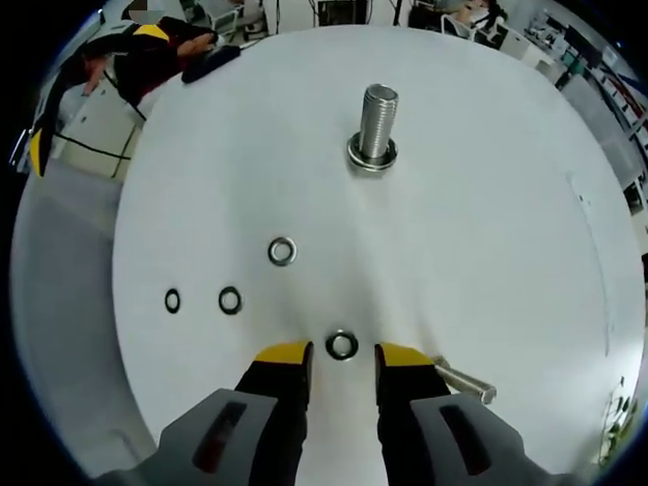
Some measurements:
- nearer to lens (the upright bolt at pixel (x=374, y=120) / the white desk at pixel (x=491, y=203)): The upright bolt.
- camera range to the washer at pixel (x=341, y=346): 12 centimetres.
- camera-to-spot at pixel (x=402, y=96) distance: 19 centimetres.
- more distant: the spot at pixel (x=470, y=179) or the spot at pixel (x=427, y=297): The spot at pixel (x=470, y=179).
